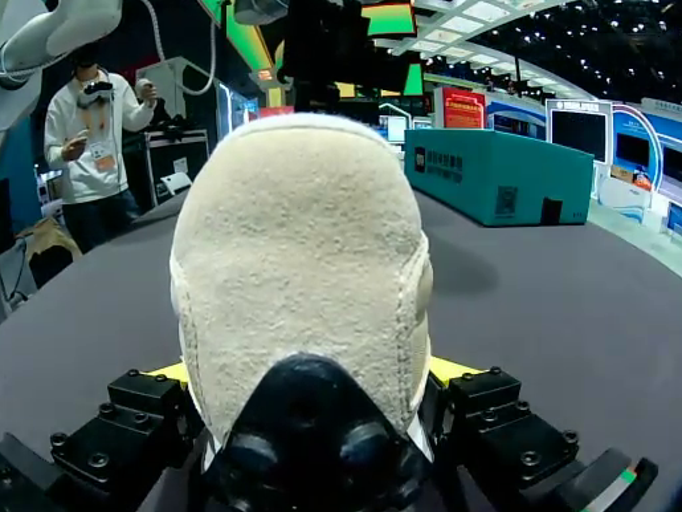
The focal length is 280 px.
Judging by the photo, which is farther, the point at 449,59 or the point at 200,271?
the point at 449,59

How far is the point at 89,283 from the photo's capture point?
226mm

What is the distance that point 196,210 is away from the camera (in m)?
0.059

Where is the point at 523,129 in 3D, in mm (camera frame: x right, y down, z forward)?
(4458, -2985, 5195)

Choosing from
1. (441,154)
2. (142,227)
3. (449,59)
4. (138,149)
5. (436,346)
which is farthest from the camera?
(449,59)

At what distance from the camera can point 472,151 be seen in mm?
380

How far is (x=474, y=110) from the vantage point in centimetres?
592.3

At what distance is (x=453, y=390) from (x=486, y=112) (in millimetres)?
7796

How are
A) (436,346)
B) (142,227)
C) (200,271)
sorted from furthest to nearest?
(142,227) → (436,346) → (200,271)

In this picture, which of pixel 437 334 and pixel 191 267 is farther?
pixel 437 334

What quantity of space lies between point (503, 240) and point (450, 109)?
23.482 ft

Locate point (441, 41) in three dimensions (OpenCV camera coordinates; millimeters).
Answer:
(2606, -5170, 5066)

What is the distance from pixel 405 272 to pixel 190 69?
5.587 m

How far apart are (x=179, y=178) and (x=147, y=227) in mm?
1882

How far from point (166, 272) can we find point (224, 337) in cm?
25.4

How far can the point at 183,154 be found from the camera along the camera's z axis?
6.554 ft

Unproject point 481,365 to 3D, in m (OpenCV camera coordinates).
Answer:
(0.085, 0.064, 0.143)

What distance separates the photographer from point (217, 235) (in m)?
0.058

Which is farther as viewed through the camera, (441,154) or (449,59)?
(449,59)

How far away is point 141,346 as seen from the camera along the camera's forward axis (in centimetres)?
15.1

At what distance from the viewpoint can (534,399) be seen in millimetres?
112

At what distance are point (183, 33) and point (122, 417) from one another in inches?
228.80

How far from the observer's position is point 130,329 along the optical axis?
0.166 meters
